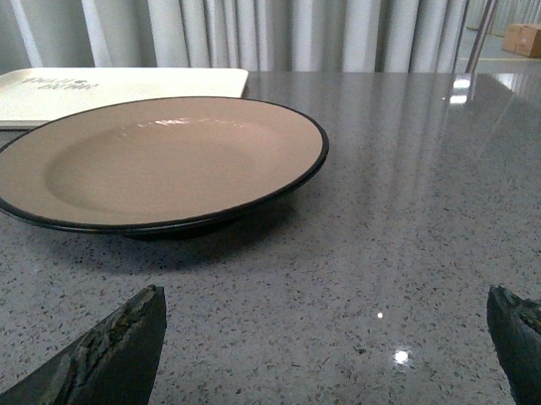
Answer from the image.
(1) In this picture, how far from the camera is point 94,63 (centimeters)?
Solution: Close to 72.9cm.
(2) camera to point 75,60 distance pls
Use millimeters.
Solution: 740mm from the camera.
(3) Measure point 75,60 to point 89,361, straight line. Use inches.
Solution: Estimated: 31.4in.
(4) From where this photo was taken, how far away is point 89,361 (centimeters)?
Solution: Somewhere near 7.1cm.
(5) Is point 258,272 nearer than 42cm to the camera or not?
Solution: Yep.
